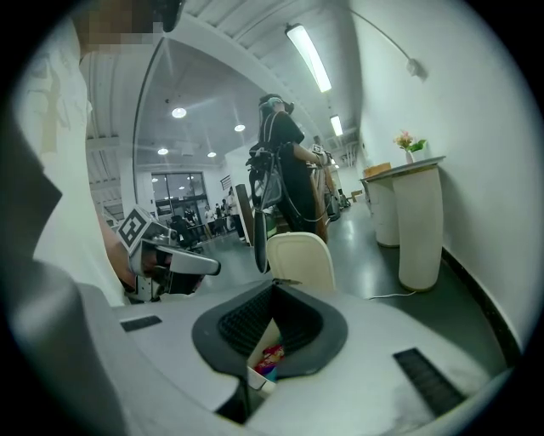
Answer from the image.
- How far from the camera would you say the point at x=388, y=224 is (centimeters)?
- 103.8 centimeters
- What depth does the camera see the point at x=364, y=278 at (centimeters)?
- 84.8 centimeters
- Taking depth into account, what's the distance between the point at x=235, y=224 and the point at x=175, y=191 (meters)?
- 5.608 meters
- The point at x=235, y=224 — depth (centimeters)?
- 338.1 centimeters
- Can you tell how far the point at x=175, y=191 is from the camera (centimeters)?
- 630.1 centimeters
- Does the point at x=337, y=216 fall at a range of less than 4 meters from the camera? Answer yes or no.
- yes
